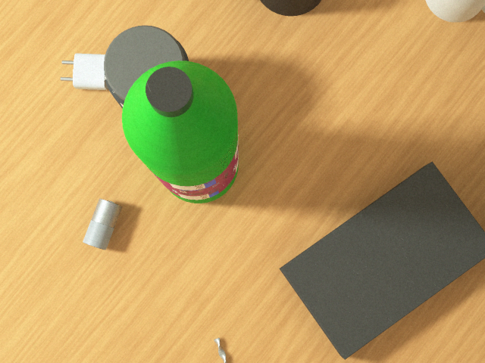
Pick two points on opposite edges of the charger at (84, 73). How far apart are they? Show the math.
Physical size ≈ 3.8 cm
Edge pixels: (84, 88), (85, 53)
Size in pixels = √((85 − 84)² + (88 − 53)²) = 35 px
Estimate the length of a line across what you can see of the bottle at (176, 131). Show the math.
Physical size ≈ 8.5 cm
Edge pixels: (123, 131), (237, 131)
Size in pixels = 237 − 123 = 114 px
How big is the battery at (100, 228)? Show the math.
Physical size ≈ 5.0 cm
Edge pixels: (94, 246), (111, 201)
Size in pixels = √((111 − 94)² + (246 − 201)²) = 48 px
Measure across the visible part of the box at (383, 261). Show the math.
Physical size ≈ 19.7 cm
Edge pixels: (311, 314), (465, 204)
Size in pixels = √((465 − 311)² + (314 − 204)²) = 189 px
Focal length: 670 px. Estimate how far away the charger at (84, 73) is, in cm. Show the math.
Distance = focal length × physical size ÷ size in pixels = 670 × 3.8 ÷ 35 = 72.7 cm
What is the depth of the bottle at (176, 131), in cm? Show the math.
Distance = focal length × physical size ÷ size in pixels = 670 × 8.5 ÷ 114 = 50.0 cm
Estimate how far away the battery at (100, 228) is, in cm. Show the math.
Distance = focal length × physical size ÷ size in pixels = 670 × 5.0 ÷ 48 = 69.8 cm
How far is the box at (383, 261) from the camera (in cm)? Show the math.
Distance = focal length × physical size ÷ size in pixels = 670 × 19.7 ÷ 189 = 69.8 cm
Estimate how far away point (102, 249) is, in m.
0.708
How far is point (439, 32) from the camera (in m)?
0.760
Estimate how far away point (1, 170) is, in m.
0.739
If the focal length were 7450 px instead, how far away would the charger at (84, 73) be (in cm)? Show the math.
Distance = focal length × physical size ÷ size in pixels = 7450 × 3.8 ÷ 35 = 808.9 cm
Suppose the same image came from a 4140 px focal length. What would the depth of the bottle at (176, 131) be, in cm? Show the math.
Distance = focal length × physical size ÷ size in pixels = 4140 × 8.5 ÷ 114 = 308.7 cm
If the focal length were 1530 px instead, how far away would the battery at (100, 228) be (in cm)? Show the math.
Distance = focal length × physical size ÷ size in pixels = 1530 × 5.0 ÷ 48 = 159.4 cm
